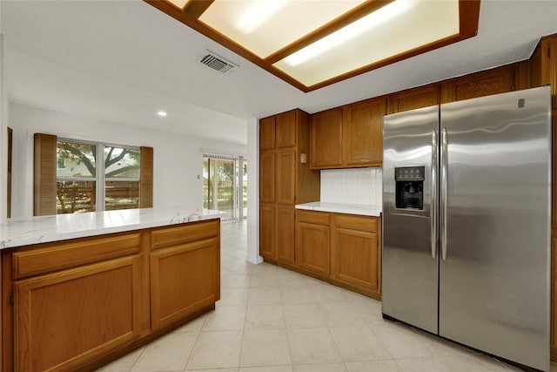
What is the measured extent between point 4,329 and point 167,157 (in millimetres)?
4493

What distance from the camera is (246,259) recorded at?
138 inches

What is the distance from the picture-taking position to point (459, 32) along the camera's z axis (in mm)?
1492

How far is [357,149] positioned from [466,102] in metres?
1.23

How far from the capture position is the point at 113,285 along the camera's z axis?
1444 mm

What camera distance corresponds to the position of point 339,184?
3.22 meters

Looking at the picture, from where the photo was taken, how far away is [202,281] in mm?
1947

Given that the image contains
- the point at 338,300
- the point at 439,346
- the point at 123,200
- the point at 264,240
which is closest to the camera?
the point at 439,346

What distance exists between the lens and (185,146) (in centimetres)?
548

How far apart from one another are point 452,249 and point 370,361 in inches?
38.4

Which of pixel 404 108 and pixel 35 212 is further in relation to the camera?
pixel 35 212

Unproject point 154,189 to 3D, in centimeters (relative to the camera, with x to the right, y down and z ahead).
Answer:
(-280, 8, 498)

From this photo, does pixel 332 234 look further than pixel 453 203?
Yes

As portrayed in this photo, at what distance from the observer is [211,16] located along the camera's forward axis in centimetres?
144

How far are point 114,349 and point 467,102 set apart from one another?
294 centimetres

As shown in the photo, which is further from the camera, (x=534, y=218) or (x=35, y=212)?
(x=35, y=212)

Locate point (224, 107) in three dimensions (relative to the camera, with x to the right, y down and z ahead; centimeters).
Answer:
(-71, -104, 292)

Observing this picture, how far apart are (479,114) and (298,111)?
1.94 metres

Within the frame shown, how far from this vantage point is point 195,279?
1.89 metres

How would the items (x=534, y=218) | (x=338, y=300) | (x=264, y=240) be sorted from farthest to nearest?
(x=264, y=240), (x=338, y=300), (x=534, y=218)

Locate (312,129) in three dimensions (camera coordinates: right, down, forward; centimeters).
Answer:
(49, -82, 321)

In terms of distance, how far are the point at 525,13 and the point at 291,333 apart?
2650 millimetres

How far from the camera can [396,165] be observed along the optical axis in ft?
6.16
